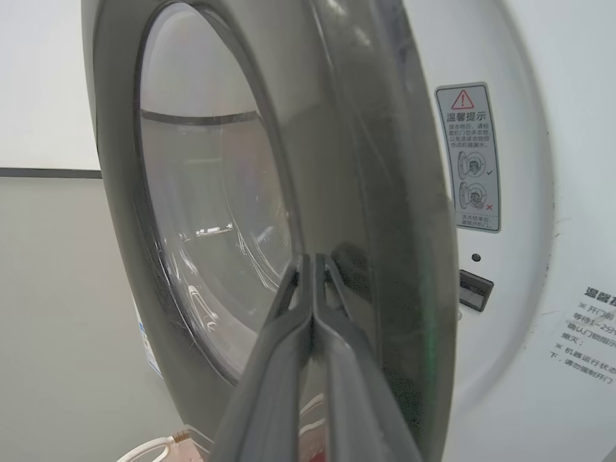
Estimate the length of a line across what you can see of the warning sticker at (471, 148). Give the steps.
Physical size ≈ 8.0 cm
Edges: (461, 85), (484, 230)
Size in the image = √((484 − 461)² + (230 − 85)²) = 147 px
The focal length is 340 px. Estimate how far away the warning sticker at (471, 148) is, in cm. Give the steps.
Distance from the camera = focal length × physical size ÷ size in the image = 340 × 8.0 ÷ 147 = 18.5 cm
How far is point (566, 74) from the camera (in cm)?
13.7
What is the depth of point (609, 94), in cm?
13.0
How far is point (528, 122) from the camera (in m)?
0.160
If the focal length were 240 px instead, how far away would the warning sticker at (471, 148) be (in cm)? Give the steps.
Distance from the camera = focal length × physical size ÷ size in the image = 240 × 8.0 ÷ 147 = 13.1 cm
